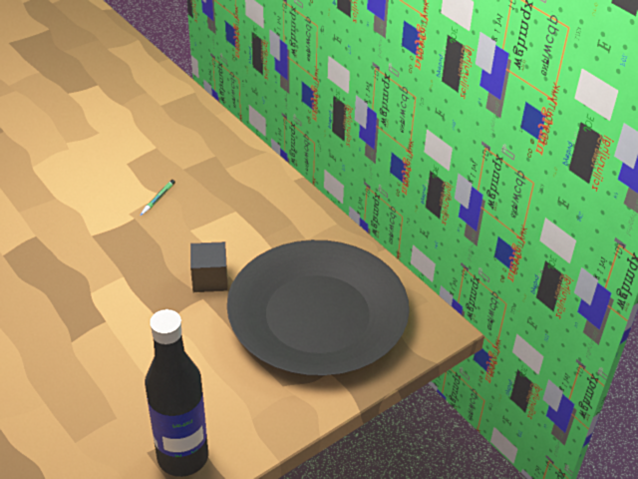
How much distance separates the camera from the point at (x=10, y=225)?
141 centimetres
What's the camera depth reading for the bottle located at (x=175, y=400)?
102 centimetres
Which is closer: the point at (x=154, y=30), the plate located at (x=317, y=307)?
The plate located at (x=317, y=307)
The point at (x=429, y=428) and the pen located at (x=159, y=196): which one is nearer to the camera?
The pen located at (x=159, y=196)
For my depth test, please say which of the point at (x=306, y=306) and the point at (x=342, y=205) is the farther object.
The point at (x=342, y=205)
Give the depth of the cube located at (x=208, y=266) relative to the camera.
129 centimetres
